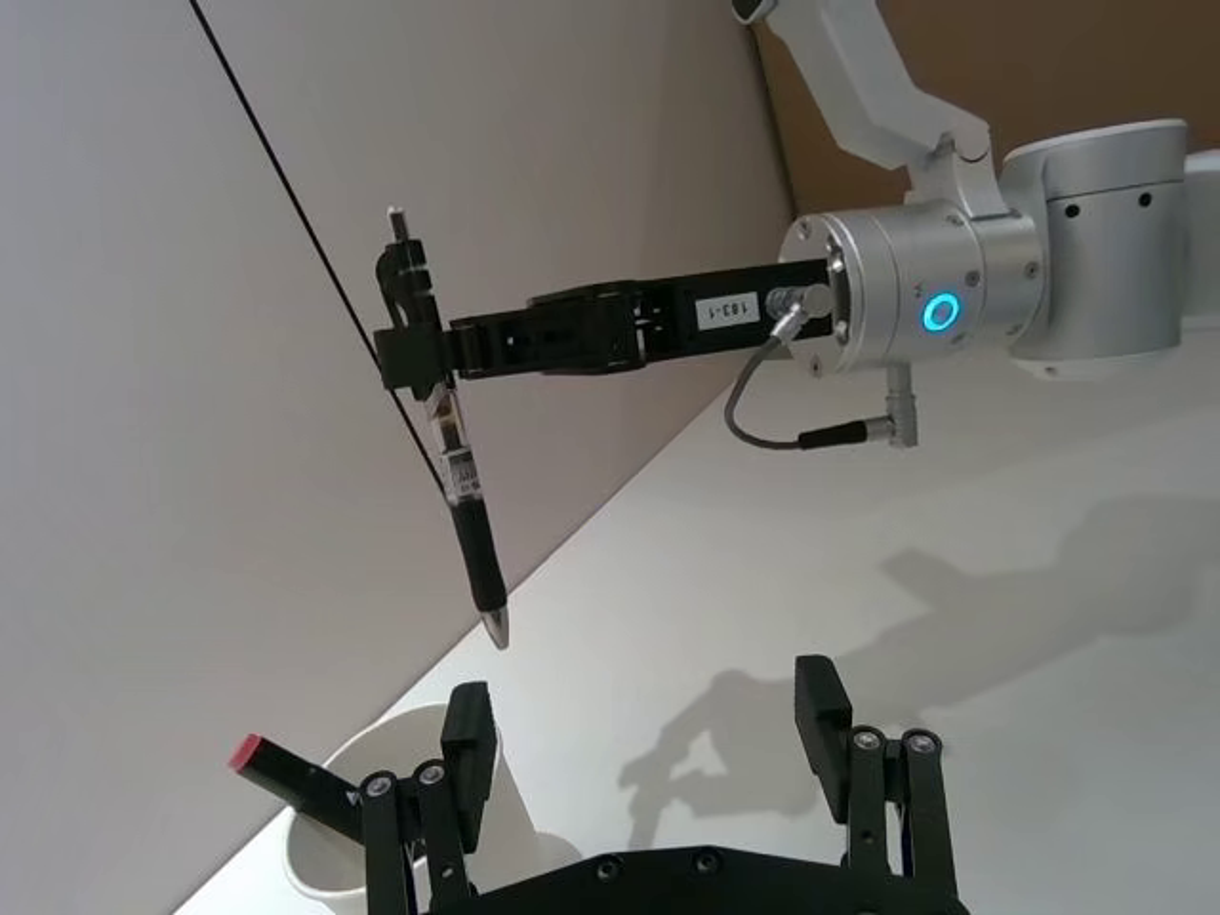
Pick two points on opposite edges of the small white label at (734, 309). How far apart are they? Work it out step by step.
Physical span ≈ 2.1 cm
Endpoints: (696, 316), (758, 306)
Span in pixels = √((758 − 696)² + (316 − 306)²) = 63 px
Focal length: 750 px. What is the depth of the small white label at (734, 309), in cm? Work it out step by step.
Depth = focal length × physical span / span in pixels = 750 × 2.1 / 63 = 25.0 cm
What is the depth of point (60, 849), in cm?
38.2
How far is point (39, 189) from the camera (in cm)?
37.1
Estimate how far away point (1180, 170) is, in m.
0.246
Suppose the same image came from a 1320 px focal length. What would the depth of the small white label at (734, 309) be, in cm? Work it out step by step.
Depth = focal length × physical span / span in pixels = 1320 × 2.1 / 63 = 44.0 cm
